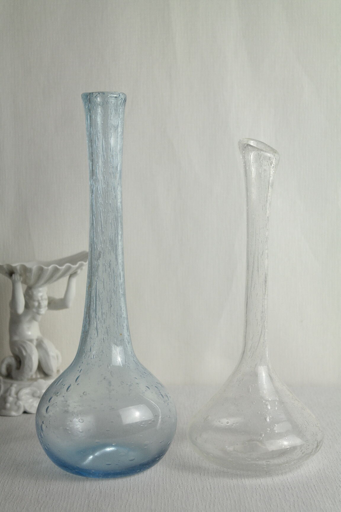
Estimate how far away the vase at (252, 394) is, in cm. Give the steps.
Opposite edges: (278, 153), (224, 467)
Physical span ≈ 31.5 cm
Span in the image = √((278 - 224)² + (467 - 153)²) = 319 px
Focal length ≈ 1090 px
Distance = focal length · physical span / span in the image = 1090 · 31.5 / 319 = 107.6 cm
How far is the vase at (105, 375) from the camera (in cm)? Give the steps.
Opposite edges: (105, 91), (105, 478)
Physical span ≈ 37.7 cm
Span in the image = 478 - 91 = 387 px
Distance = focal length · physical span / span in the image = 1090 · 37.7 / 387 = 106.2 cm
